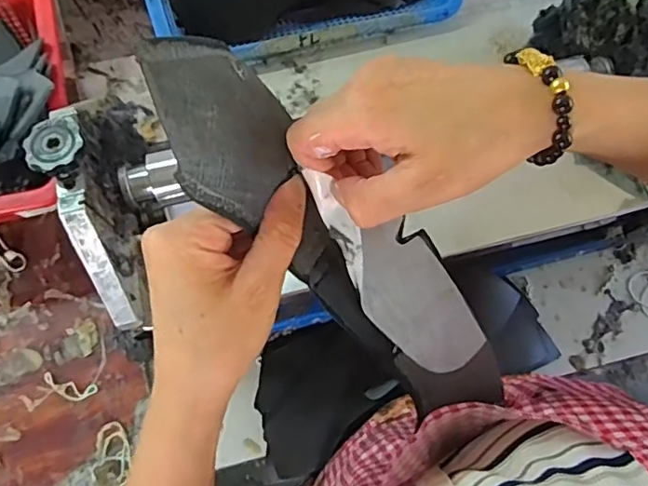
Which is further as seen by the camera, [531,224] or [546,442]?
[531,224]

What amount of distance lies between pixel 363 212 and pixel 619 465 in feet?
0.559

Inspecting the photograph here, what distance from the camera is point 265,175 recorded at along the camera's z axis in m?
0.273

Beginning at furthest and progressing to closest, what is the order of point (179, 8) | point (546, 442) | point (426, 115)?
point (179, 8) → point (546, 442) → point (426, 115)

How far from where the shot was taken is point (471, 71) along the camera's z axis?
24.6 cm

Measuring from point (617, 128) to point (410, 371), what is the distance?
0.524ft

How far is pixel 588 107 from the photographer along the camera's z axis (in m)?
0.249

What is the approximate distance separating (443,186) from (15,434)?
562mm

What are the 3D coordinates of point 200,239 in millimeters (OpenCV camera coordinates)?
(-54, -1, 256)

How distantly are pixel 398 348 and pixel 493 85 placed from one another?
14.3 cm

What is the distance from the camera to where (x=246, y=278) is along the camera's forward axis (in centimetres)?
26.3

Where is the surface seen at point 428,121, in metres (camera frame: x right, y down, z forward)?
(0.044, -0.051, 0.236)

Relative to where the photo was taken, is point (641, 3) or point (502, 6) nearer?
point (641, 3)

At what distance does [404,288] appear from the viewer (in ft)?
1.031

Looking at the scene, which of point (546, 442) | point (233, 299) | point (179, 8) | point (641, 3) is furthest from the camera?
point (179, 8)

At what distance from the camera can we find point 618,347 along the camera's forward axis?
620mm

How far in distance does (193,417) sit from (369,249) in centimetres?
12.1

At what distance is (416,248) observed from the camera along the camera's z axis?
1.067 ft

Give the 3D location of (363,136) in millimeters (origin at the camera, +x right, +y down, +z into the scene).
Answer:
(18, -47, 247)

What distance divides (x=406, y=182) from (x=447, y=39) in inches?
23.27

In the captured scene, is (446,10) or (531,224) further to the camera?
(446,10)

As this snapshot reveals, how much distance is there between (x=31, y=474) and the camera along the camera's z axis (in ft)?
1.970

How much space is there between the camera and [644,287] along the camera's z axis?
63.9 centimetres
